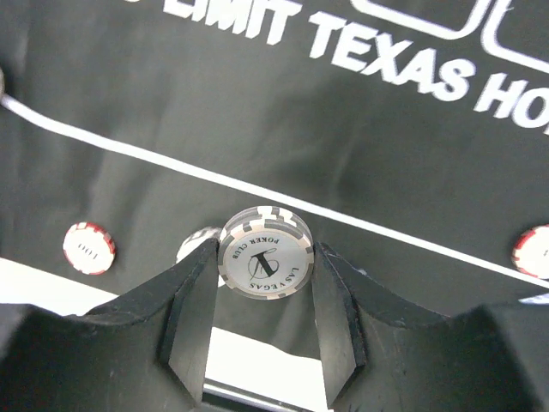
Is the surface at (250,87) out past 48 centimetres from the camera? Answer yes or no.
no
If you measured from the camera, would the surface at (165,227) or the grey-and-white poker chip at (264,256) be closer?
the grey-and-white poker chip at (264,256)
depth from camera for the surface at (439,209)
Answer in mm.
227 millimetres
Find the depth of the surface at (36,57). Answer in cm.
22.0 centimetres
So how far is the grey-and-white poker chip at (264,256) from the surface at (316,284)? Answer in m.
0.024 metres
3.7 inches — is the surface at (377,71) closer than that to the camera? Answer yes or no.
no
